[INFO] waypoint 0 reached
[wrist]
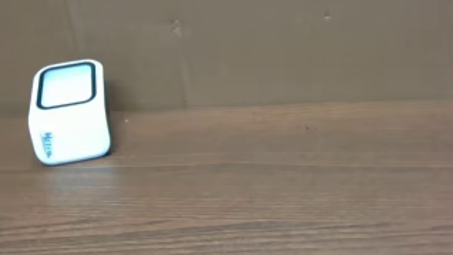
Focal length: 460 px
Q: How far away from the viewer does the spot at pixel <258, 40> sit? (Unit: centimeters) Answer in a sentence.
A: The camera sees the spot at pixel <258, 40> at a depth of 60 centimeters.
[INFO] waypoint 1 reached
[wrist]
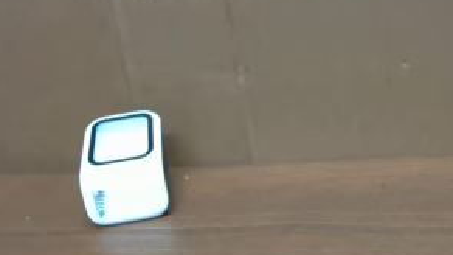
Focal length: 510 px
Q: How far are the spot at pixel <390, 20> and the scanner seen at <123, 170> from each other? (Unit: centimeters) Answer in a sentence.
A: Taking depth into account, the spot at pixel <390, 20> and the scanner seen at <123, 170> are 33 centimeters apart.
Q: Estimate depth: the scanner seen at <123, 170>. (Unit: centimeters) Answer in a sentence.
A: The camera sees the scanner seen at <123, 170> at a depth of 54 centimeters.
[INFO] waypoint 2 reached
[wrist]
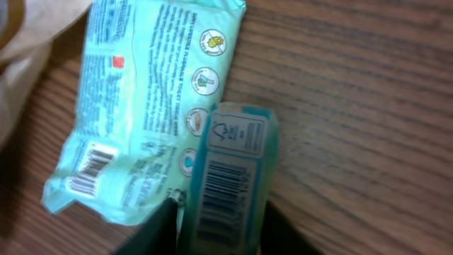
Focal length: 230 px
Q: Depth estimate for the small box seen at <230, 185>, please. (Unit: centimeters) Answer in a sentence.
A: The depth of the small box seen at <230, 185> is 7 centimeters.
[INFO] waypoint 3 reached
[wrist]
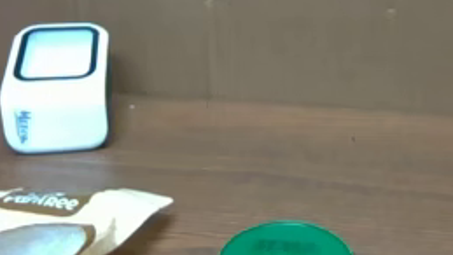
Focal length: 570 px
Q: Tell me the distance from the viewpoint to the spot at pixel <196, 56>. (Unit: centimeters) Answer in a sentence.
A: Looking through the camera, the spot at pixel <196, 56> is about 64 centimeters away.
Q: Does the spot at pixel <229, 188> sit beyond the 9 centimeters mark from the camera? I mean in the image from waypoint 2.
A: No
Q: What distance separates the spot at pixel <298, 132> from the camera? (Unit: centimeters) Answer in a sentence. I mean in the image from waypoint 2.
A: From where the picture was taken, the spot at pixel <298, 132> is about 12 centimeters away.
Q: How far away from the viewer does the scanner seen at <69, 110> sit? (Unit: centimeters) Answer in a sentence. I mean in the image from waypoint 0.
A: From where the picture was taken, the scanner seen at <69, 110> is about 53 centimeters away.
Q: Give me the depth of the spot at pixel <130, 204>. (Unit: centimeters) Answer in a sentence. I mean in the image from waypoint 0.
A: Judging by eye, the spot at pixel <130, 204> is 45 centimeters from the camera.
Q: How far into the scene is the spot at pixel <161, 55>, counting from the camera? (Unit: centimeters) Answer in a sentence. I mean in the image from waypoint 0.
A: The z-distance from the camera to the spot at pixel <161, 55> is 63 centimeters.
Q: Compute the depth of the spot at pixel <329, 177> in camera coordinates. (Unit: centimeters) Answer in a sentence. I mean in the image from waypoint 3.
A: The camera sees the spot at pixel <329, 177> at a depth of 49 centimeters.
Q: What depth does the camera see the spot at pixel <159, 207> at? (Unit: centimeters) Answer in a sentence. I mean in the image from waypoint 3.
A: Relative to the camera, the spot at pixel <159, 207> sits at a depth of 42 centimeters.
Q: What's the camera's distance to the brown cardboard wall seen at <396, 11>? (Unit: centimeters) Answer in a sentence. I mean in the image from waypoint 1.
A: The camera's distance to the brown cardboard wall seen at <396, 11> comes out to 55 centimeters.
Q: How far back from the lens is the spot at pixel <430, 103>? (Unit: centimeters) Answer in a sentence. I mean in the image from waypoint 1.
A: The spot at pixel <430, 103> lies at roughly 57 centimeters from the camera.
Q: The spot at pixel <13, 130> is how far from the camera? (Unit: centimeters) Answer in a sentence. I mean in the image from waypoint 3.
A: The spot at pixel <13, 130> lies at roughly 54 centimeters from the camera.
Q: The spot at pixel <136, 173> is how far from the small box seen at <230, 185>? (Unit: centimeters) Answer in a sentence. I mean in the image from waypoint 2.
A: The small box seen at <230, 185> and the spot at pixel <136, 173> are 6 centimeters apart.
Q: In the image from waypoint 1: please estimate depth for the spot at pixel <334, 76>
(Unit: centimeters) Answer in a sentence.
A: The camera is separated from the spot at pixel <334, 76> by 59 centimeters.
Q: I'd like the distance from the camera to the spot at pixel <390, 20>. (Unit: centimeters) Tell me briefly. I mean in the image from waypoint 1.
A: The depth of the spot at pixel <390, 20> is 56 centimeters.
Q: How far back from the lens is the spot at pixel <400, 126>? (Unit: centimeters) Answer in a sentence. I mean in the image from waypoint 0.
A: In camera coordinates, the spot at pixel <400, 126> has a depth of 55 centimeters.
